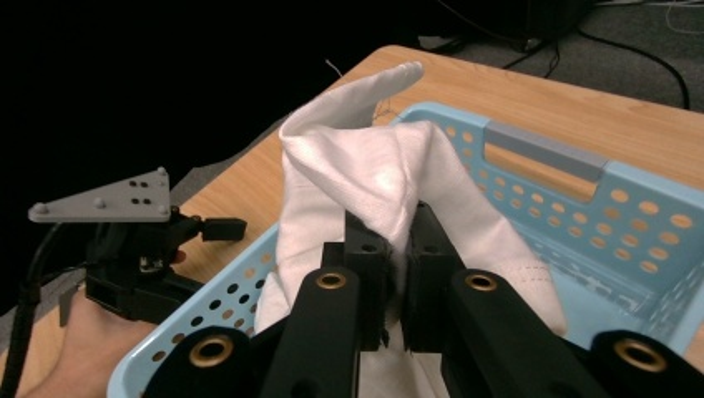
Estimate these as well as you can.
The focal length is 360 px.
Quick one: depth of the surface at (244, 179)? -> 42.4 cm
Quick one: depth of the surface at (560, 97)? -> 36.9 cm
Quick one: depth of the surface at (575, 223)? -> 24.6 cm
